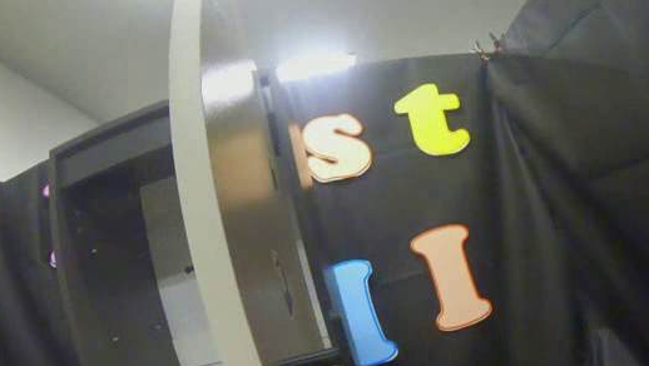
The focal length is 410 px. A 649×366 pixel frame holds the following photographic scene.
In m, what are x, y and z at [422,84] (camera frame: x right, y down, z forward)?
(0.270, -0.346, 1.152)

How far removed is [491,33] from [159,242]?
1.16m

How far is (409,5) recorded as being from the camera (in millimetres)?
1272

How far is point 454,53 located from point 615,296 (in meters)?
0.98

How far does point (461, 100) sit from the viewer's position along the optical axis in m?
1.15

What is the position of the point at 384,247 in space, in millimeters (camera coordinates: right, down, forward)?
(145, 177, 958)

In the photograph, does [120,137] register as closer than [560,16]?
Yes

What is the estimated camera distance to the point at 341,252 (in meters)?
0.94

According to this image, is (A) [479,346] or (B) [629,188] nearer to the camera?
(B) [629,188]

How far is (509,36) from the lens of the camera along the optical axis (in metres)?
1.00

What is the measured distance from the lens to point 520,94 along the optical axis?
997mm

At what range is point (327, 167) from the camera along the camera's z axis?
101.5cm

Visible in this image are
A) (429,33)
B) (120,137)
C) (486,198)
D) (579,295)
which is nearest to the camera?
(120,137)

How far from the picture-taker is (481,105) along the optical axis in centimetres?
114.6

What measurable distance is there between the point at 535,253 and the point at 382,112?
0.60 metres

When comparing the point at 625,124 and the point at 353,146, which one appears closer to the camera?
the point at 625,124

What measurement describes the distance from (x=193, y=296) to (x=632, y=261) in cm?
92.0

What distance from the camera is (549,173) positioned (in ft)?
2.98

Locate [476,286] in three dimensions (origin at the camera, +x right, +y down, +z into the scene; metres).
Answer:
(0.392, 0.294, 0.948)

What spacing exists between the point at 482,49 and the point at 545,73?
1.421 feet

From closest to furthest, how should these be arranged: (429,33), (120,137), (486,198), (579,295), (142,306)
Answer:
1. (120,137)
2. (142,306)
3. (579,295)
4. (486,198)
5. (429,33)

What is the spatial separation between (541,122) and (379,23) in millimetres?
662

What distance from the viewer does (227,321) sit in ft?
0.38
